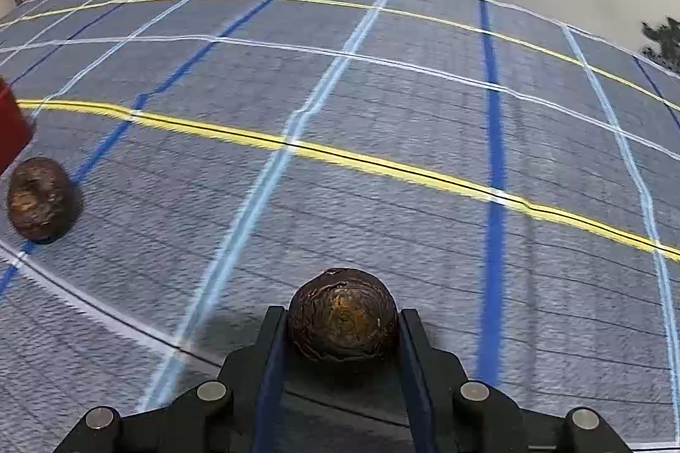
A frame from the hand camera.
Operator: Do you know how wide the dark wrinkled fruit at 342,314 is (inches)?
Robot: 1.3 in
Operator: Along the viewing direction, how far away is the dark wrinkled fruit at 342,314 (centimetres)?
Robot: 10.8 cm, roughly.
